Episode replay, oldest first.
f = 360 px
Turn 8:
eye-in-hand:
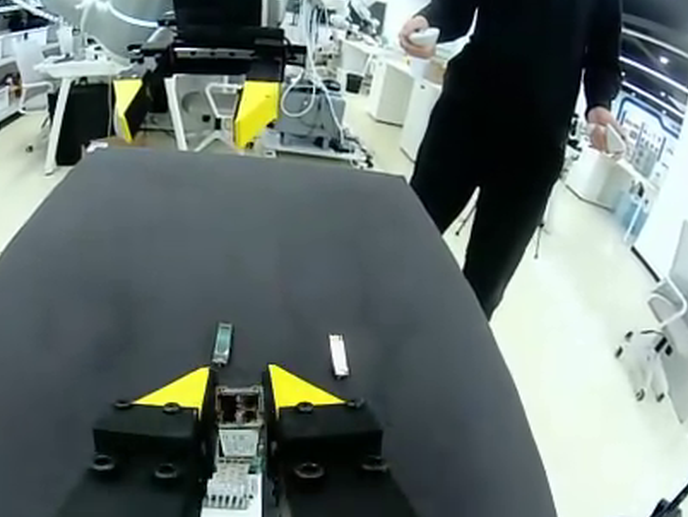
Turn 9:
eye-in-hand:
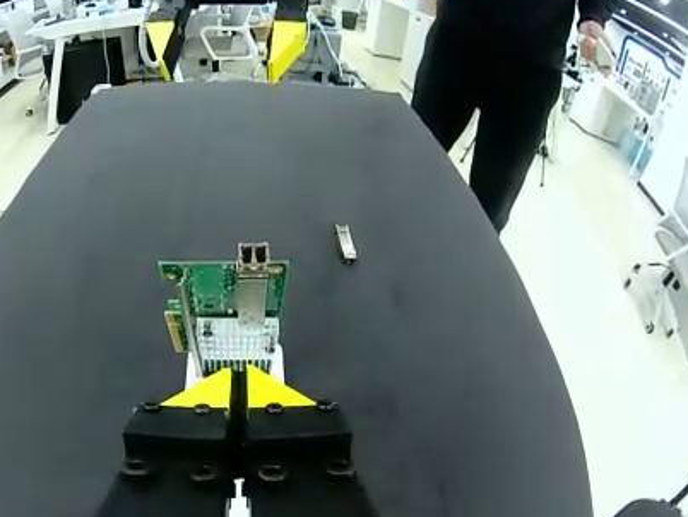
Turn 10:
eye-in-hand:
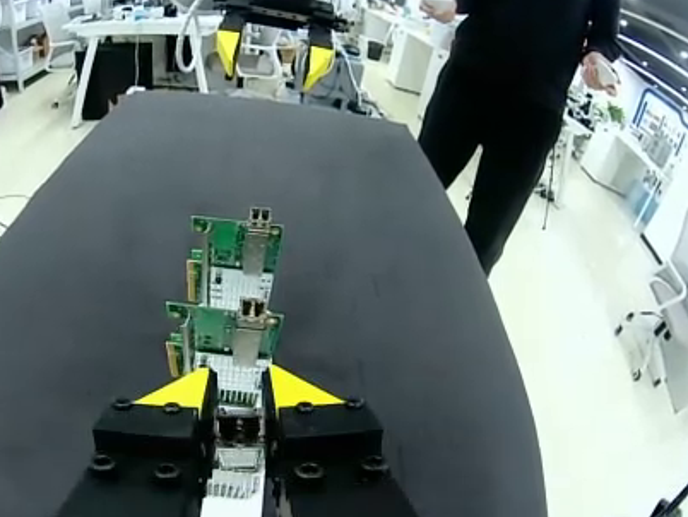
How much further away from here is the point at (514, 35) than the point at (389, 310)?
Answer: The gap is 34.5 cm.
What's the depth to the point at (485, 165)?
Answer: The point at (485, 165) sits about 106.4 cm away.
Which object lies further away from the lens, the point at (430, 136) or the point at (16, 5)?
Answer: The more distant is the point at (16, 5).
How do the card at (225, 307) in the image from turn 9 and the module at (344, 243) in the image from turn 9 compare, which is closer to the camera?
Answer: the card
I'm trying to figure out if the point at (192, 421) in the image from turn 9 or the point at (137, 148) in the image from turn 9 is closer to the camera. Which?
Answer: It's the point at (192, 421) in the image from turn 9.
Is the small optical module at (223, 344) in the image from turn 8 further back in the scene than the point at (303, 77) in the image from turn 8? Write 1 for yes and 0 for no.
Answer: 0
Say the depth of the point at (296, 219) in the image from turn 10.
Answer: 48.5 cm, roughly.
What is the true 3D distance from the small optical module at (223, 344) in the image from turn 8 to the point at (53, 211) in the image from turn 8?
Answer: Just about 36.8 cm.
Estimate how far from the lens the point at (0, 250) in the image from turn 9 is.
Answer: Estimated at 28.7 cm.
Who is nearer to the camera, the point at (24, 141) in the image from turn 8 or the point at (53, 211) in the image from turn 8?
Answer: The point at (53, 211) in the image from turn 8 is the nearer one.
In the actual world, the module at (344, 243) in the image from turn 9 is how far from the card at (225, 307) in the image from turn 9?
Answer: About 23.3 cm apart.
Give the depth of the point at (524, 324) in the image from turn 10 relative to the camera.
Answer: It's about 159.4 cm away.
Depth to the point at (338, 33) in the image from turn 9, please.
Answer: 215.8 cm.
